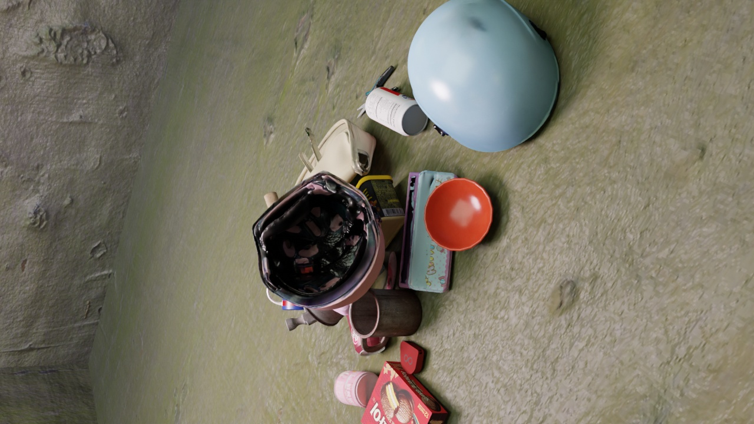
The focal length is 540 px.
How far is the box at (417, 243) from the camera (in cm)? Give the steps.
Opposite edges: (435, 171), (423, 291)
Actual size across the line of sight ~ 22.0 cm
Apparent size = sqrt((435 - 423)**2 + (291 - 171)**2) = 121 px
Depth = focal length * actual size / apparent size = 540 * 22.0 / 121 = 98.2 cm
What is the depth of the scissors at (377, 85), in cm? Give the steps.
Opposite edges: (396, 68), (357, 109)
Actual size across the line of sight ~ 12.3 cm
Apparent size = sqrt((396 - 357)**2 + (109 - 68)**2) = 57 px
Depth = focal length * actual size / apparent size = 540 * 12.3 / 57 = 116.5 cm
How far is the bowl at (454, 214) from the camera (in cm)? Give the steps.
Opposite edges: (458, 177), (458, 251)
Actual size across the line of sight ~ 12.3 cm
Apparent size = 251 - 177 = 74 px
Depth = focal length * actual size / apparent size = 540 * 12.3 / 74 = 89.8 cm
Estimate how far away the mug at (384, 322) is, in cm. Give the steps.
Opposite edges: (346, 317), (422, 317)
Actual size across the line of sight ~ 14.0 cm
Apparent size = 422 - 346 = 76 px
Depth = focal length * actual size / apparent size = 540 * 14.0 / 76 = 99.5 cm
